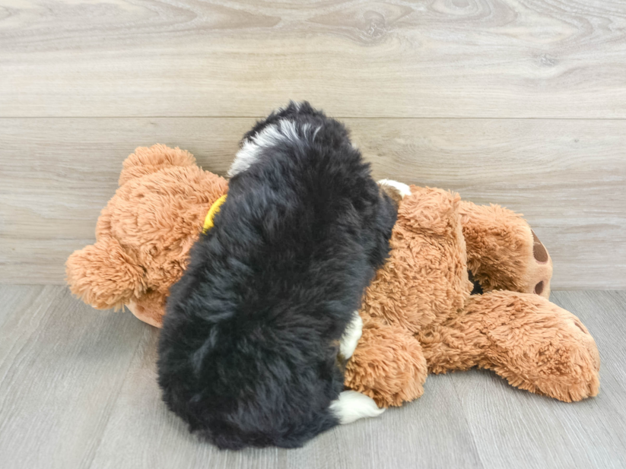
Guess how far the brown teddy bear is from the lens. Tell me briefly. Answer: About 61.4 centimetres from the camera.
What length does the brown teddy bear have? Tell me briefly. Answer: Somewhere around 51.0 centimetres.
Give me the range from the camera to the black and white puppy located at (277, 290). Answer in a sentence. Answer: The depth is 51.8 centimetres.
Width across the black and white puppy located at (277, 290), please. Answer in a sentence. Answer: My estimate is 15.0 centimetres.
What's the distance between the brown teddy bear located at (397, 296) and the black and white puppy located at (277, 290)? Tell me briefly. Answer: Roughly 15.3 centimetres in a straight line.
